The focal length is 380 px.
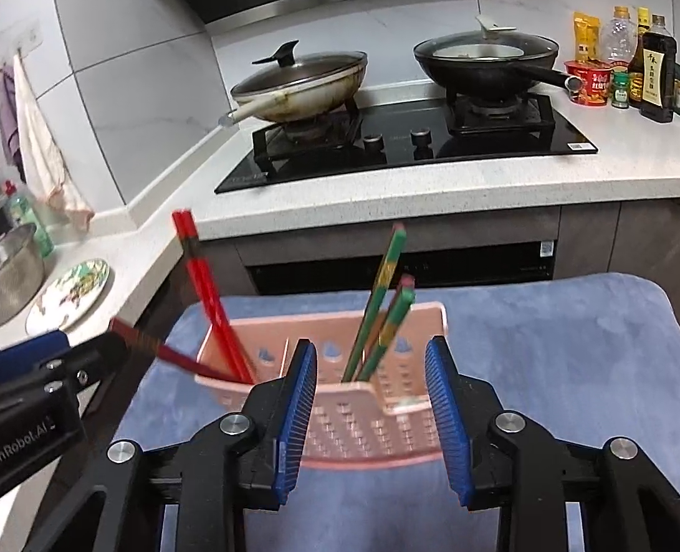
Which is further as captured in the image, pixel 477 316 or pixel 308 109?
pixel 308 109

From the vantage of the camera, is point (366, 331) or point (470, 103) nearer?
point (366, 331)

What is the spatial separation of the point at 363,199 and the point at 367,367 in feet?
1.36

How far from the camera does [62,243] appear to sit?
803mm

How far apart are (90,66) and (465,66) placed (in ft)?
2.43

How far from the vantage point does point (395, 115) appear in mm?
909

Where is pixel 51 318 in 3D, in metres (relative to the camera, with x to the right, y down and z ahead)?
(-0.507, 0.080, 0.534)

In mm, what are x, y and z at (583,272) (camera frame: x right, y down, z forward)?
(462, -1, 633)

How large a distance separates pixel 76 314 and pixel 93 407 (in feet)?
0.52

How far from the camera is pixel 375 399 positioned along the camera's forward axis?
24.4cm

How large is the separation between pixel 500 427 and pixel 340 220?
572mm

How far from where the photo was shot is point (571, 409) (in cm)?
31.0

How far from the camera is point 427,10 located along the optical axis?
0.85 meters

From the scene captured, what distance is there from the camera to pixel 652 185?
476 mm

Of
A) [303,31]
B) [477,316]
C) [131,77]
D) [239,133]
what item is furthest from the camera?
[239,133]

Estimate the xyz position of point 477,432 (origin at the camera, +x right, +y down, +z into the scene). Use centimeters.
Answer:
(3.0, 3.6, 7.8)

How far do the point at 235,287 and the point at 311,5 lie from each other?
0.75 m

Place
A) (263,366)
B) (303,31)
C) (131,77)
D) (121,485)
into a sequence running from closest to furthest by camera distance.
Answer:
(121,485) < (263,366) < (131,77) < (303,31)

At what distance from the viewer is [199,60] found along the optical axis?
93.7 cm

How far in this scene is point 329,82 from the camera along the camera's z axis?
70.2cm

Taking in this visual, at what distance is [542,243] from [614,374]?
343mm

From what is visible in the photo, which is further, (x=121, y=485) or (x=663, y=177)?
(x=663, y=177)

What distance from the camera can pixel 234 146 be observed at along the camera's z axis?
101.7cm
